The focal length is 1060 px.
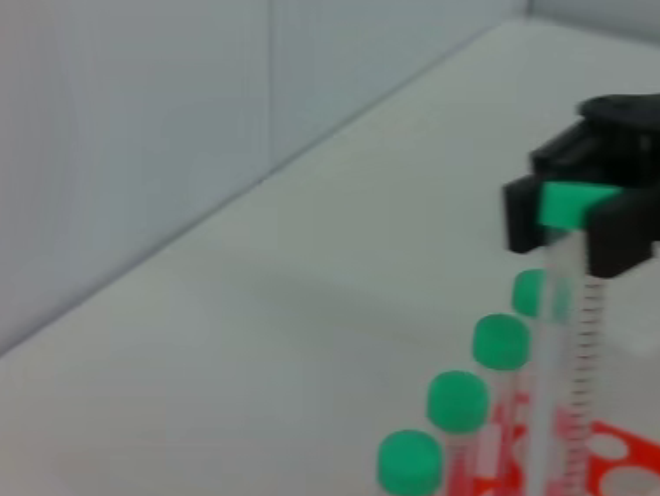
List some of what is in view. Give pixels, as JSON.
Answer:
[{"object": "tube", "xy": [556, 451]}]

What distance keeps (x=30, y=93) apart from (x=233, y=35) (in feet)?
0.502

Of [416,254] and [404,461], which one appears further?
[416,254]

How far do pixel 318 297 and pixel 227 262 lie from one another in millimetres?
63

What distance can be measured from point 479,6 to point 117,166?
42.0 cm

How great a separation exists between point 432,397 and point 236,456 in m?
0.164

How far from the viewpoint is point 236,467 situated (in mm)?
493

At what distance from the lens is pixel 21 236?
0.545m

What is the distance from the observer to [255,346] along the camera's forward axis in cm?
56.6

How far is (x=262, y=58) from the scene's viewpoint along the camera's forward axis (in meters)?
0.662

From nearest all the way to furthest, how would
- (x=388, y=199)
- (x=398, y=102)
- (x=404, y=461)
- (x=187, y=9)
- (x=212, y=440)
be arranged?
(x=404, y=461) → (x=212, y=440) → (x=187, y=9) → (x=388, y=199) → (x=398, y=102)

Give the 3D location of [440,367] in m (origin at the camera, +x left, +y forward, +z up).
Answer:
(-0.057, 0.554, -0.062)

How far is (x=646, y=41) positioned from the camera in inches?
36.28

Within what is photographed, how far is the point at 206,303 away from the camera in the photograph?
0.595 metres

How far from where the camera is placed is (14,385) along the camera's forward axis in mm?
537

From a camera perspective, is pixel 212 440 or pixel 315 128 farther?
pixel 315 128

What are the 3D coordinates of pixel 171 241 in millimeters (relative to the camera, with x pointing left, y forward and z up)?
(97, 650, 4)

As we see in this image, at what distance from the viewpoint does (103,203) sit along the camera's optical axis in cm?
58.8
